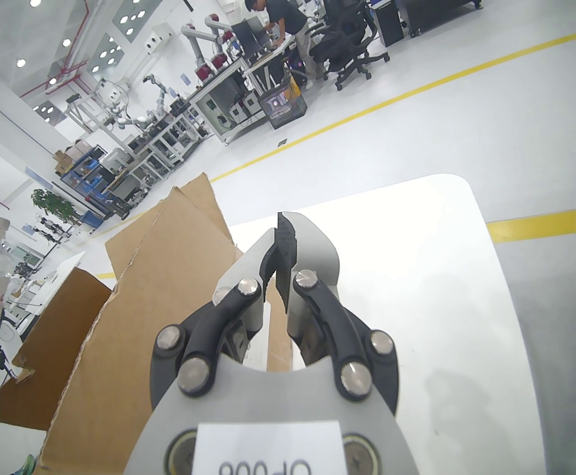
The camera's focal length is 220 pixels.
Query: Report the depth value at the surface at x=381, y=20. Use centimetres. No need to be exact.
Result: 233 centimetres
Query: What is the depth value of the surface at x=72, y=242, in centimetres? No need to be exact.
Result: 446 centimetres
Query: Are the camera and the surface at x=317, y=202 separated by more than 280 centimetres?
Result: no
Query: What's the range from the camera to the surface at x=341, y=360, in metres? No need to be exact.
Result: 0.06 metres
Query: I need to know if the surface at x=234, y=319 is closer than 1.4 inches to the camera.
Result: no
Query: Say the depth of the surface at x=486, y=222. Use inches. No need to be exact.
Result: 34 inches
